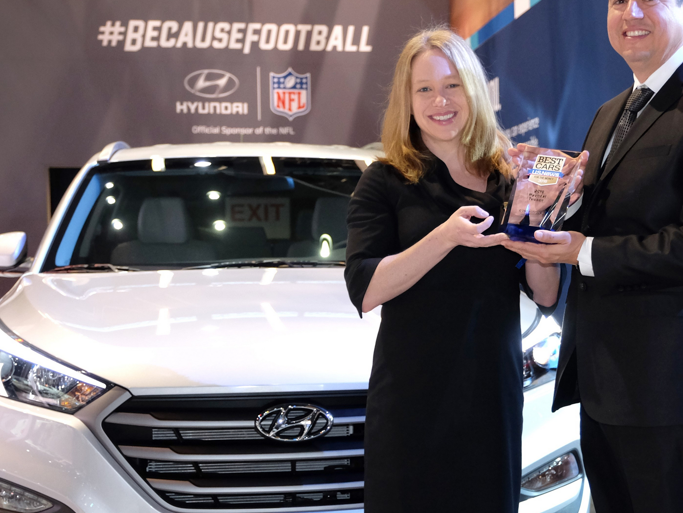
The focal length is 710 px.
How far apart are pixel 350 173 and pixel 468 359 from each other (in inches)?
58.6

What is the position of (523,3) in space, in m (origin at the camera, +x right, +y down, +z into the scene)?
(1.38, -1.91, 5.33)

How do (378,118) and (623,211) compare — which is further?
(378,118)

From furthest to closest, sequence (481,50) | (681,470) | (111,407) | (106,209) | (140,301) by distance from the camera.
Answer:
1. (481,50)
2. (106,209)
3. (140,301)
4. (111,407)
5. (681,470)

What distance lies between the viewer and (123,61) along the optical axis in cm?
665

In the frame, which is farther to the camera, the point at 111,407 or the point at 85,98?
the point at 85,98

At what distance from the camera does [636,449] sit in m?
1.42

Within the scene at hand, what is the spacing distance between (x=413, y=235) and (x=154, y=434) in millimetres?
757

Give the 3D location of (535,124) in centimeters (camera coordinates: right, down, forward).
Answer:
(140, -96, 513)

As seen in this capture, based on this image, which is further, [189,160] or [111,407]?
[189,160]

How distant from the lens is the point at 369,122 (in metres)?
7.02

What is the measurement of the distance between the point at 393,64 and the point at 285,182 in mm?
4498

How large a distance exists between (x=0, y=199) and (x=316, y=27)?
3356 mm

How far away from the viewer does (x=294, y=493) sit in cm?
169

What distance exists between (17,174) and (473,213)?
6.12m

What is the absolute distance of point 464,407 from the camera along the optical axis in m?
1.51

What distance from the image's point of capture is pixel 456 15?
6.93 m

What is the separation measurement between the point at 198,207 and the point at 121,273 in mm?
460

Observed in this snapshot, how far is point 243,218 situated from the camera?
2.70 m

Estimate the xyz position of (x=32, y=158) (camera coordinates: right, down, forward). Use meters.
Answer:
(-2.83, -0.90, 6.55)

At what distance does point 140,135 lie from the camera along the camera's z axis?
675cm

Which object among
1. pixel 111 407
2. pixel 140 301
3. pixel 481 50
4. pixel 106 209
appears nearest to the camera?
pixel 111 407

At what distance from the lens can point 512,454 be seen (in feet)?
5.06
